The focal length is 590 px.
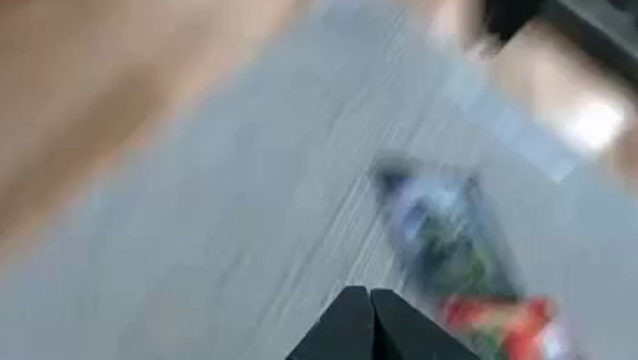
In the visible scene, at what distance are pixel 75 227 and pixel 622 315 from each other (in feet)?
0.956

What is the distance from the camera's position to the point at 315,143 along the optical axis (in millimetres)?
283

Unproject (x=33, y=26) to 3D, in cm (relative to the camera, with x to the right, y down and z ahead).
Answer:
(-11.5, -6.2, 24.1)

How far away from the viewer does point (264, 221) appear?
0.235 metres

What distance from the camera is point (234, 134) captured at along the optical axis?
0.259 m

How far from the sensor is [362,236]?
258 millimetres

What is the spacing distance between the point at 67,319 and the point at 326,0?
0.899ft

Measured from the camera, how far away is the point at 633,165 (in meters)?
0.481

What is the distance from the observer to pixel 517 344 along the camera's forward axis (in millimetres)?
260

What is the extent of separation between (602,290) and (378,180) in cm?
15.4

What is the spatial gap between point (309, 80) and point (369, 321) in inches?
9.41

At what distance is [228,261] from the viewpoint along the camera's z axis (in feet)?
0.701

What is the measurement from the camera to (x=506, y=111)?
417mm

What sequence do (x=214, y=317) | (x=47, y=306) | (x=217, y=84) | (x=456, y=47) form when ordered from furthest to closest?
(x=456, y=47)
(x=217, y=84)
(x=214, y=317)
(x=47, y=306)

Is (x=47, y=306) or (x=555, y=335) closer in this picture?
(x=47, y=306)

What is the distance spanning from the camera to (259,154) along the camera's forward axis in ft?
0.850

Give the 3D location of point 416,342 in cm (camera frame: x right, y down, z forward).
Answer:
(1.4, 2.3, 8.0)

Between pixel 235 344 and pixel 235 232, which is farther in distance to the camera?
pixel 235 232

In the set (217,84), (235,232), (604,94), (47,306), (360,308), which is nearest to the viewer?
(360,308)

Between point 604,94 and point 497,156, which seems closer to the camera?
point 497,156

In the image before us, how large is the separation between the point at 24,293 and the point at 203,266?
5.8cm

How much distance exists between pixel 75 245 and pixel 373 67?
0.729ft

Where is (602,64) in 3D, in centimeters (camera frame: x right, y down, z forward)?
(29.1, -11.8, 60.2)
